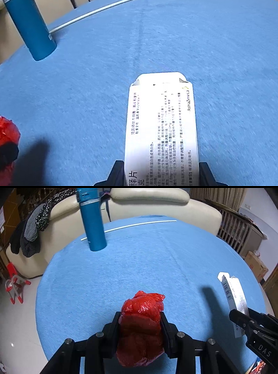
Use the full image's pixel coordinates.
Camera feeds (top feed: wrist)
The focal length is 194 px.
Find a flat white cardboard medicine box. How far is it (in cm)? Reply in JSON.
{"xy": [161, 138], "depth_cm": 11.9}
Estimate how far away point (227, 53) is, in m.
0.278
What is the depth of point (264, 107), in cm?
20.7
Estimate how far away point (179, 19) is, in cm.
37.1
